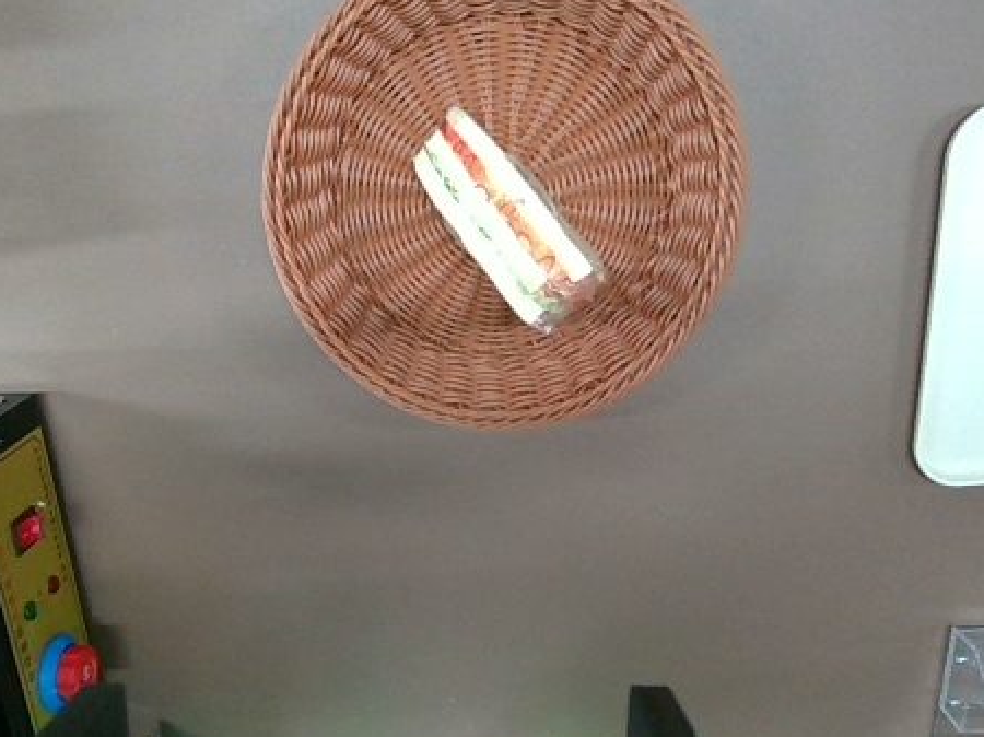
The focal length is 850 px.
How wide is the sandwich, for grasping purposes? About 5 centimeters.
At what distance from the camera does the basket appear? About 57 centimeters.
